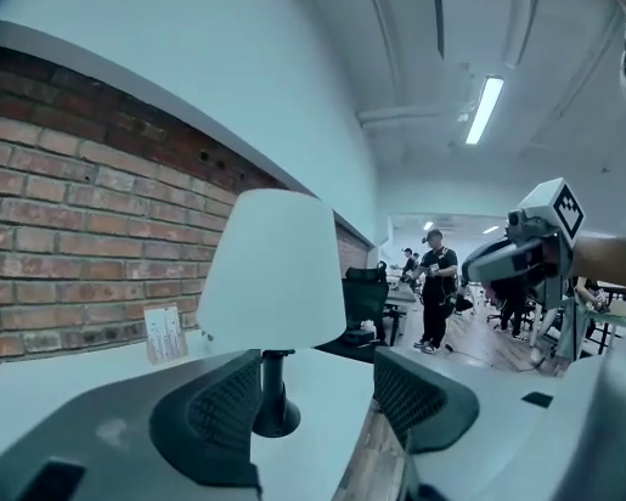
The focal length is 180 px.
Q: Where along the depth axis is the spot at (187, 307), counting from the camera?
a) 1.168 m b) 0.245 m c) 0.535 m
A: c)
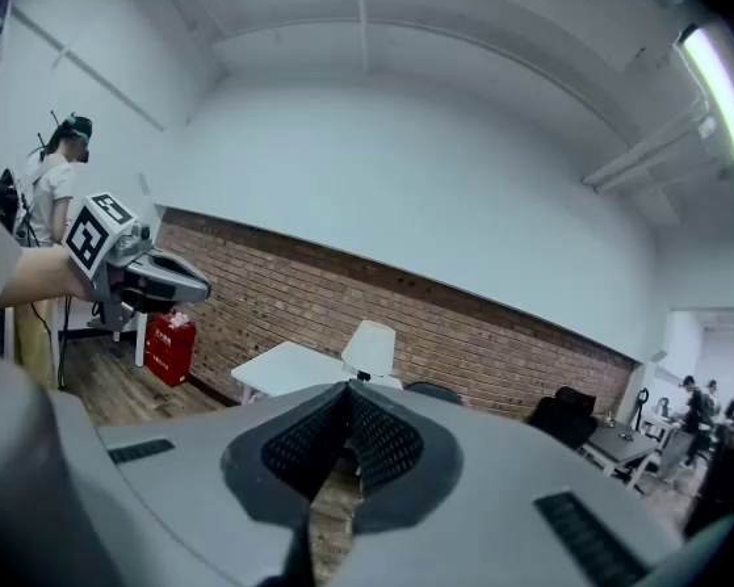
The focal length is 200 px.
Q: Where along the depth axis is the spot at (173, 325), counting from the camera?
a) 1.080 m b) 2.094 m c) 0.557 m
A: a)
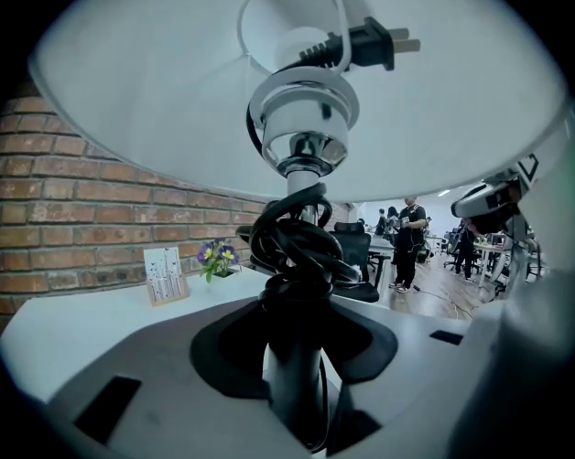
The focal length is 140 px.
Q: Where along the depth axis is the spot at (186, 250), counting from the camera?
a) 0.680 m b) 0.415 m c) 1.114 m
A: b)
